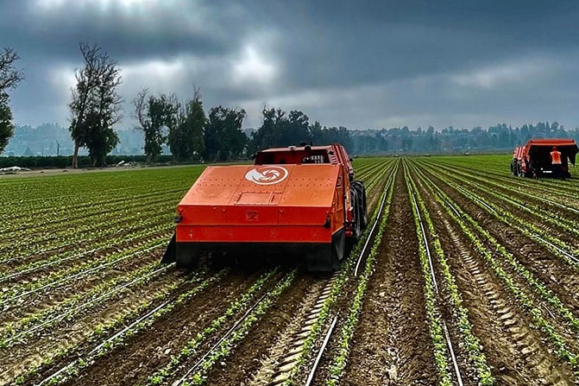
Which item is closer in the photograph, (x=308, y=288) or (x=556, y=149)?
(x=308, y=288)

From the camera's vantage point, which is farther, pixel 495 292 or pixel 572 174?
pixel 572 174

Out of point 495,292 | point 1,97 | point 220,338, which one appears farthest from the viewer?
point 1,97

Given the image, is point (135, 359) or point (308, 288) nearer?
point (135, 359)

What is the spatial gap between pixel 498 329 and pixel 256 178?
181 inches

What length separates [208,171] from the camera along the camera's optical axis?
30.3 feet

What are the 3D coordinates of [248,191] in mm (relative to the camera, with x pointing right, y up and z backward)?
(-687, 22, -8342)

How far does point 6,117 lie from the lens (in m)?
51.7

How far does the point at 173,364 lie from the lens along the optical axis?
4894 mm

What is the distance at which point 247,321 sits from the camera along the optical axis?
20.0ft

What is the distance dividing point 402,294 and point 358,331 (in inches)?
66.0

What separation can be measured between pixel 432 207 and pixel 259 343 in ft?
44.8

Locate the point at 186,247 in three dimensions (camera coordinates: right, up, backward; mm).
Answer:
(-1678, -897, -8202)

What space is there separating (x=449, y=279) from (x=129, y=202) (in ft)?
52.7

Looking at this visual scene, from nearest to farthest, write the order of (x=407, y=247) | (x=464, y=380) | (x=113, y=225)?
(x=464, y=380), (x=407, y=247), (x=113, y=225)

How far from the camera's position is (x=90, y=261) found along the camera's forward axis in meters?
9.69

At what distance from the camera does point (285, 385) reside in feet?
14.5

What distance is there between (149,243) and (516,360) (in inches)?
342

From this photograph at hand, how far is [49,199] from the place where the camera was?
22.1m

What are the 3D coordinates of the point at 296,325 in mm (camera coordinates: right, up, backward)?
(86, -1608, -5990)

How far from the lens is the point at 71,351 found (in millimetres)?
5272

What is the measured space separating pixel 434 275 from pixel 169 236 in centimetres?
695

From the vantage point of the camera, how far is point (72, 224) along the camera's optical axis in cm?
1463
